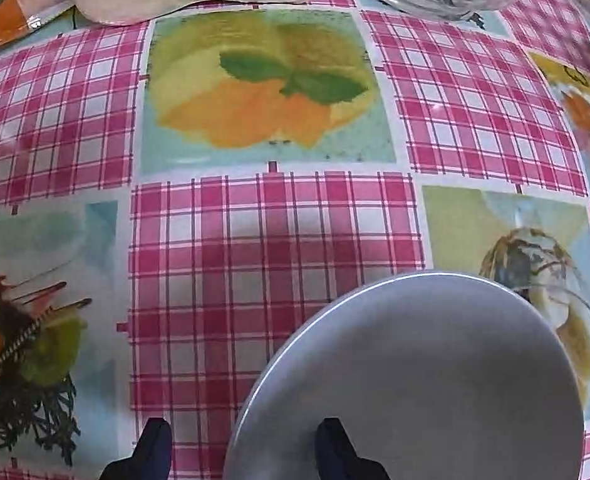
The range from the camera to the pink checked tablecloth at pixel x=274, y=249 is 155 mm.
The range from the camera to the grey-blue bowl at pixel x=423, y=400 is 122 mm.
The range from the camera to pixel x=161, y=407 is 131 mm.
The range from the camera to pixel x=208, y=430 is 130 mm.
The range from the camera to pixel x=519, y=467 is 103 mm.
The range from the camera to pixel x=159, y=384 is 134 mm.
